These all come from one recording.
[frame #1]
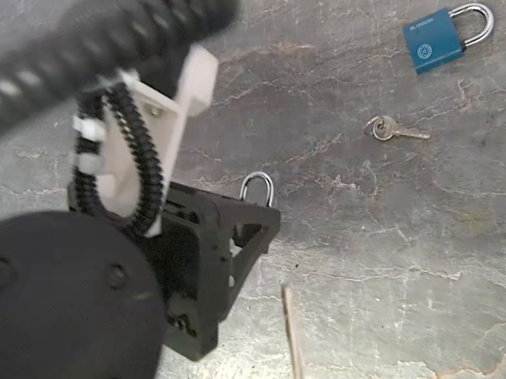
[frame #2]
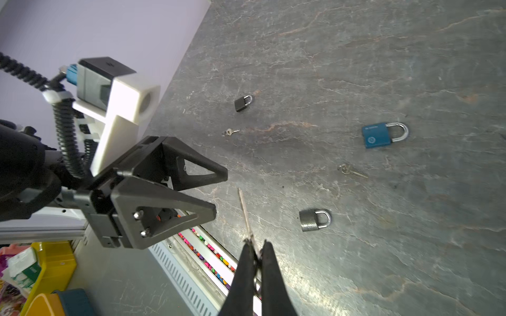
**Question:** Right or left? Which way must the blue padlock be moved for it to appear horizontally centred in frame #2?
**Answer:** Left

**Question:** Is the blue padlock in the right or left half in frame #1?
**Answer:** Right

